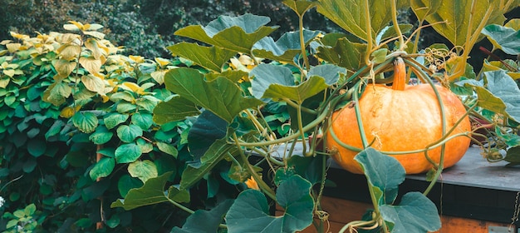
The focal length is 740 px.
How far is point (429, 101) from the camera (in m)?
1.806
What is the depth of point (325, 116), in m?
1.778
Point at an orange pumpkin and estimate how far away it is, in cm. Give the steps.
Location: (401, 125)
Opposite edges: (328, 131), (468, 120)
Size in the image = √((468 - 328)² + (131 - 120)²) = 140 px
Physical size ≈ 33.5 cm
Distance = focal length · physical size / size in the image = 740 · 33.5 / 140 = 177.1 cm
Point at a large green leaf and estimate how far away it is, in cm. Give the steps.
Location: (231, 32)
Opposite edges: (175, 34), (277, 27)
Size in the image = √((277 - 175)² + (34 - 27)²) = 102 px
Physical size ≈ 24.8 cm
Distance = focal length · physical size / size in the image = 740 · 24.8 / 102 = 179.9 cm
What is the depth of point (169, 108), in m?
1.852
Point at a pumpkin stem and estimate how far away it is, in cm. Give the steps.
Location: (399, 74)
Opposite edges: (399, 57), (399, 90)
Size in the image = 90 - 57 = 33 px
Physical size ≈ 8.1 cm
Distance = focal length · physical size / size in the image = 740 · 8.1 / 33 = 181.6 cm
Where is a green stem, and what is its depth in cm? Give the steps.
Location: (253, 172)
Opposite edges: (233, 133), (274, 200)
Size in the image = √((274 - 233)² + (200 - 133)²) = 79 px
Physical size ≈ 19.7 cm
Distance = focal length · physical size / size in the image = 740 · 19.7 / 79 = 184.5 cm
